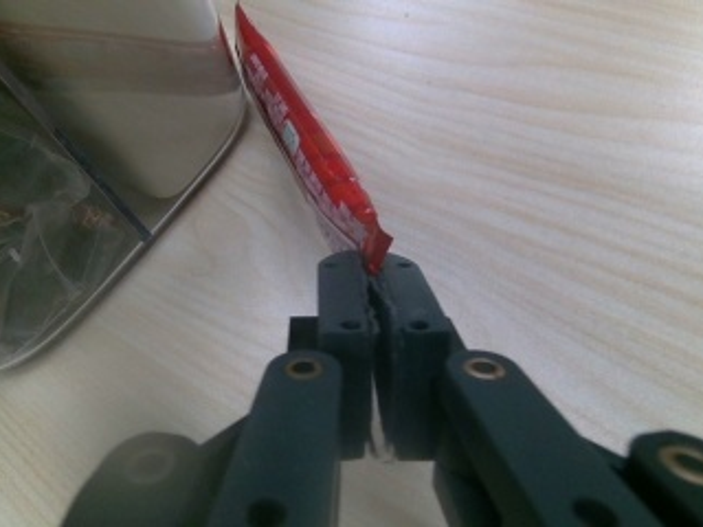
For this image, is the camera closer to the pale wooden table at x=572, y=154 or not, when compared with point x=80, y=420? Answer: No
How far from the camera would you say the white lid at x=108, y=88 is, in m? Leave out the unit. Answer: 0.123
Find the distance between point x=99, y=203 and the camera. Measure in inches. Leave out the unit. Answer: 5.4
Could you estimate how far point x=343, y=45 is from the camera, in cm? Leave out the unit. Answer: 20.7
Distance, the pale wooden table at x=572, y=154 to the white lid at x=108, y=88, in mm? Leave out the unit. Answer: 146
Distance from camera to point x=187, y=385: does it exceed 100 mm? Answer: Yes
